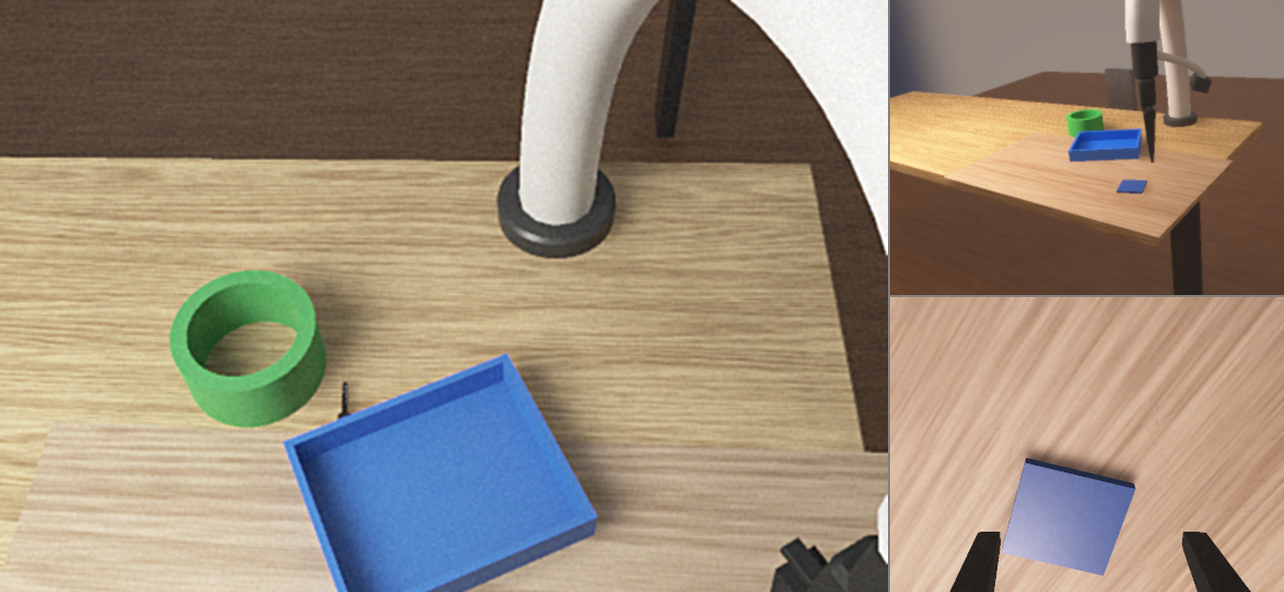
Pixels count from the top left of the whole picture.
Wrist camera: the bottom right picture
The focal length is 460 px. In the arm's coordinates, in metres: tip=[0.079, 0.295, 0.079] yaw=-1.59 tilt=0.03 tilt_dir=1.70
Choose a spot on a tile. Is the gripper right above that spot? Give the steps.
Tile: pixel (1067, 516)
Going straight down, the gripper lands at: (1084, 436)
Gap right in the picture ≈ -0.006 m
Gap up in the picture ≈ -0.037 m
Picture right, in the arm's axes = (cos(yaw), sin(yaw)) = (cos(-1.59), sin(-1.59)) = (-0.019, -1.000)
Picture up, in the arm's axes = (-sin(yaw), cos(yaw)) = (1.000, -0.019)
Move = gap right × picture right + gap up × picture up = -0.006 × (-0.019, -1.000) + (-0.037) × (1.000, -0.019) = (-0.037, 0.007) m
Goal = tip + move = (0.079, 0.295) + (-0.037, 0.007) = (0.042, 0.302) m
Distance to move = √((-0.037)² + 0.007²) = 0.038 m
Lined up (within 0.02 m)? 0.038 ≥ 0.02, so no
